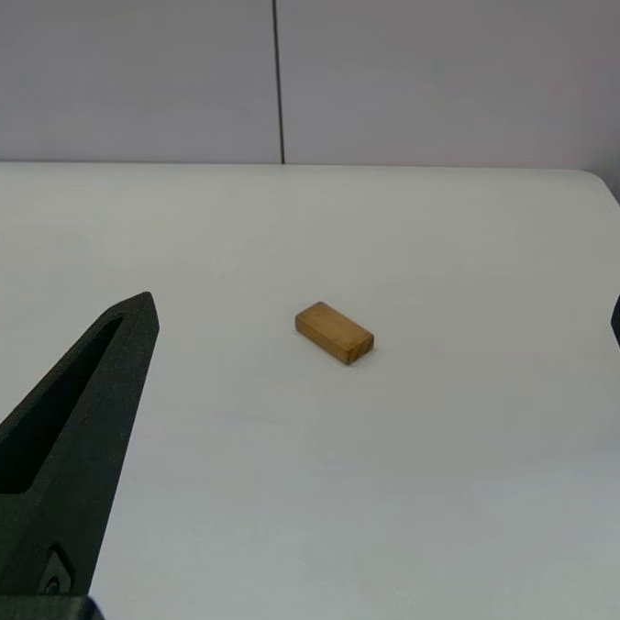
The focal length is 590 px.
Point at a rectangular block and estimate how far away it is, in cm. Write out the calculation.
Location: (325, 326)
Opposite edges: (302, 311), (365, 353)
Size in the image = √((365 − 302)² + (353 − 311)²) = 76 px
Real size ≈ 6.0 cm
Distance from the camera = focal length × real size ÷ size in the image = 590 × 6.0 ÷ 76 = 46.6 cm
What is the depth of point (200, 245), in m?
0.567
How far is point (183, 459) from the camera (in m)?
0.370
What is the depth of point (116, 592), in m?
0.303
